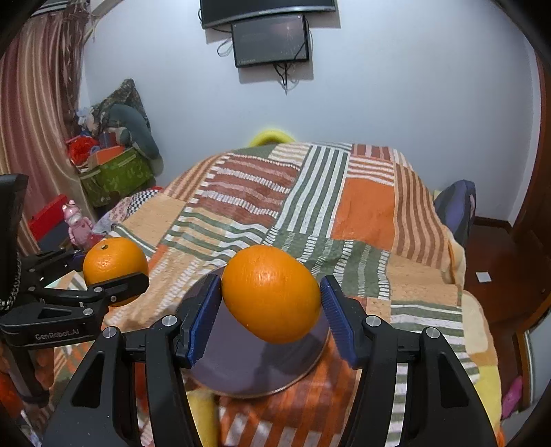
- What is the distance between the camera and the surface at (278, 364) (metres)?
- I'd say 0.19 m.
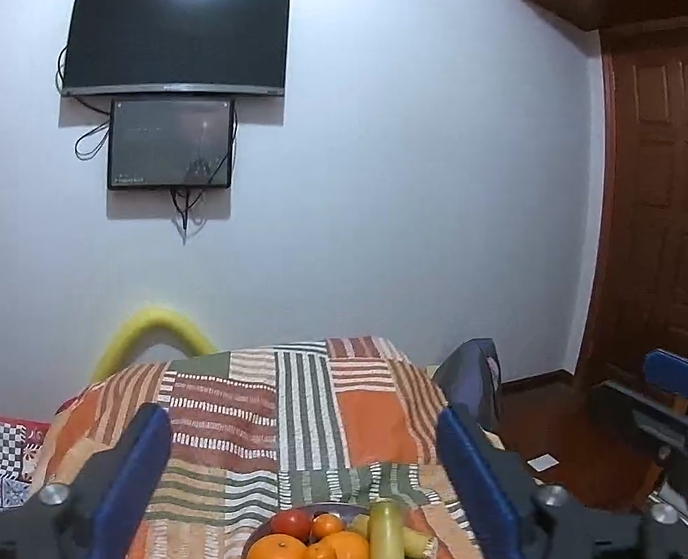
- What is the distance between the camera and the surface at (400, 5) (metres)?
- I'd say 1.42 m.
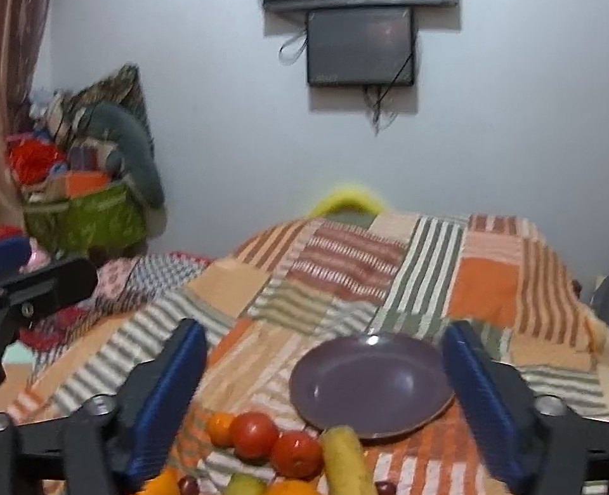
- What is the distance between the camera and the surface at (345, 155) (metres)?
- I'd say 1.48 m.
